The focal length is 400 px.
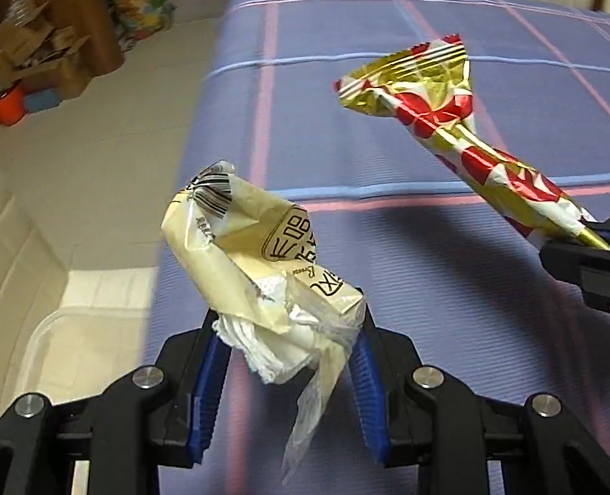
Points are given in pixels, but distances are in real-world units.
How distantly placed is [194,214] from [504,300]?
15.6 centimetres

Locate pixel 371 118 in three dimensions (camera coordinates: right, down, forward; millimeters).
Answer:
(47, -89, 266)

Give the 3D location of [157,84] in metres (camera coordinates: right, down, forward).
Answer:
(-0.744, -0.812, 1.797)

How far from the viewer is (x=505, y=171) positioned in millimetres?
129

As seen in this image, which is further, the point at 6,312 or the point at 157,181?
the point at 157,181

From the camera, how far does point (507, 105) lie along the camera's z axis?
27.4 cm

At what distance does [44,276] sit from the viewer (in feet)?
1.641

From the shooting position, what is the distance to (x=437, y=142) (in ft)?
0.466

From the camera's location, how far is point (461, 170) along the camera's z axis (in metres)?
0.140

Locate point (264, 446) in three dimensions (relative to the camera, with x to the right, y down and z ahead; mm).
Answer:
(-15, 81, 147)

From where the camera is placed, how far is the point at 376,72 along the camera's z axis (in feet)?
0.523

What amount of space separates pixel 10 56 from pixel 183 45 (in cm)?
103.1

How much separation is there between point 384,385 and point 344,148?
0.191 metres

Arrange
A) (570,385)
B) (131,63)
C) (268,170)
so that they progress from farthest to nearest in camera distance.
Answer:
1. (131,63)
2. (268,170)
3. (570,385)

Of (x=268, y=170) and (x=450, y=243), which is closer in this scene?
(x=450, y=243)

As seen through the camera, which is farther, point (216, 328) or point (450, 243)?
point (450, 243)

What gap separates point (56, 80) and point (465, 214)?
7.278 ft

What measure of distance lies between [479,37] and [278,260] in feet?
1.250

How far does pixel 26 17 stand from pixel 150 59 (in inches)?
31.13

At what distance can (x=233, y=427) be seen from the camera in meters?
0.152

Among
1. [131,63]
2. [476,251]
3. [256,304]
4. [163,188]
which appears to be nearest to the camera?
[256,304]

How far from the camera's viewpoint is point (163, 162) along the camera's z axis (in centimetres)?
143.2

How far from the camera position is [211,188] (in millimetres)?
96
